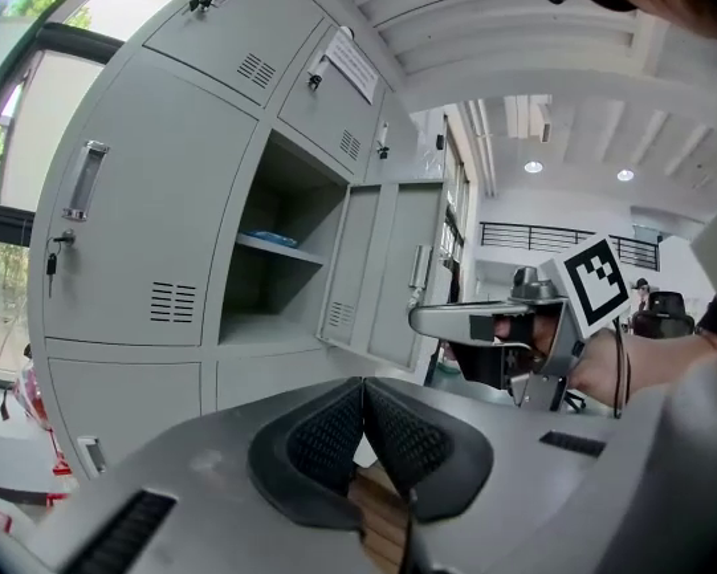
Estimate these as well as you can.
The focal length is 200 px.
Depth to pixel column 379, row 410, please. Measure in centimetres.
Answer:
8.6 centimetres
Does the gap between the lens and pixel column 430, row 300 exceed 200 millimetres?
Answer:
yes
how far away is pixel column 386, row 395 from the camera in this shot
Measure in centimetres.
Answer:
8.4 centimetres
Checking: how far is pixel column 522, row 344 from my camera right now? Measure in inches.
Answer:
5.3 inches
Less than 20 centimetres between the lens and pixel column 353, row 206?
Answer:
no
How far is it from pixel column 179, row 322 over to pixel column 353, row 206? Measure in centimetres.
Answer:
45.7 centimetres
